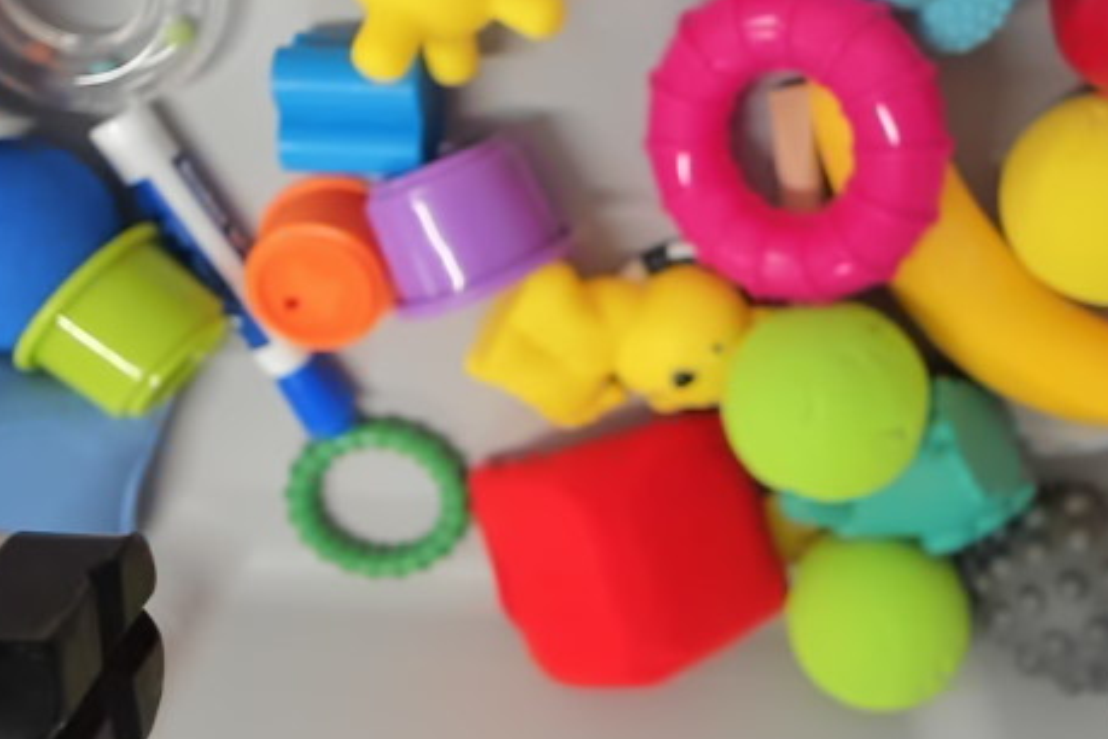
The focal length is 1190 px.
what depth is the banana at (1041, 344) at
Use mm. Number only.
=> 363
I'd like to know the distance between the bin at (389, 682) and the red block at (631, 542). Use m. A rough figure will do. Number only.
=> 0.11
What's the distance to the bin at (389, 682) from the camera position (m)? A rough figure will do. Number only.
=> 0.42
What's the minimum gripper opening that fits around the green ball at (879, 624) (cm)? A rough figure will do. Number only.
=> 6
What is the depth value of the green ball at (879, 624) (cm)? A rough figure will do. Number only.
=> 39
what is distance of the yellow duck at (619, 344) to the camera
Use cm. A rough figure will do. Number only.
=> 38
